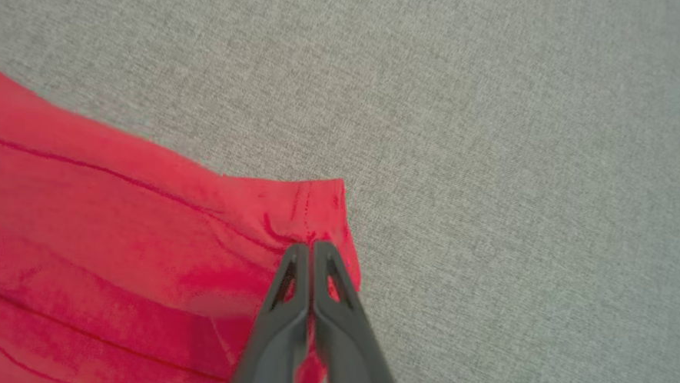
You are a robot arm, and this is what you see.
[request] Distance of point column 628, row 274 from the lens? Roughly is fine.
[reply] 21 cm
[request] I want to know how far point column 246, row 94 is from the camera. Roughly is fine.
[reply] 16 cm
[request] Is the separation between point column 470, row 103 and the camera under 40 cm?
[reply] yes
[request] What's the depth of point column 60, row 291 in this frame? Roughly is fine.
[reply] 12 cm
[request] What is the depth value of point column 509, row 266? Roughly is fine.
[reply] 18 cm
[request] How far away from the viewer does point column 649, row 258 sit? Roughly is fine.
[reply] 21 cm
